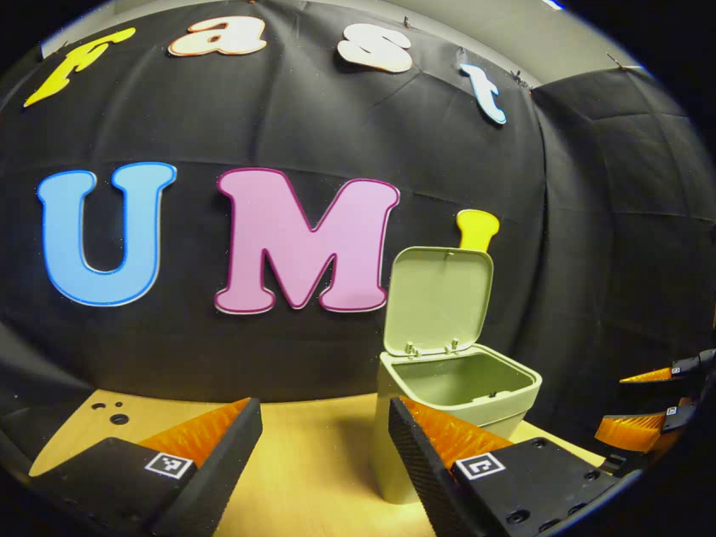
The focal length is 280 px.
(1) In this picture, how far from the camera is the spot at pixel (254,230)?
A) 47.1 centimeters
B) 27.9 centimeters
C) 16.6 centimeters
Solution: A
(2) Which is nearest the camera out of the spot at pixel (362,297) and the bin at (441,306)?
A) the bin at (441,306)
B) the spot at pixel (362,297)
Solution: A
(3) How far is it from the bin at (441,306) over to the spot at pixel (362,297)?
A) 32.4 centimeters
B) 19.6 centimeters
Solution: B
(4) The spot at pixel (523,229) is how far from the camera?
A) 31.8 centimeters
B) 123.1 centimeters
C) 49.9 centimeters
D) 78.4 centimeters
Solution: D
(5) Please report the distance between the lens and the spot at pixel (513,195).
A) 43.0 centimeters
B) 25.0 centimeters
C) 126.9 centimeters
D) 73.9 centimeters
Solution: D
